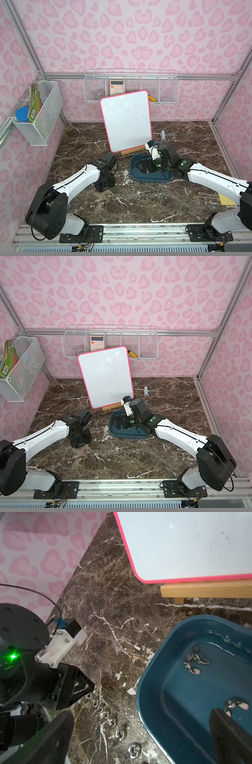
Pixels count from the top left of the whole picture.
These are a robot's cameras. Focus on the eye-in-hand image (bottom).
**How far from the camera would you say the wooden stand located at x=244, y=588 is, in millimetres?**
About 180 millimetres.

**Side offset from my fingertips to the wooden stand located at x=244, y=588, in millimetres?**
Right by 134 millimetres.

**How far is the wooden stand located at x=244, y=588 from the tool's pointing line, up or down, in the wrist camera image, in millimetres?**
Up by 61 millimetres.

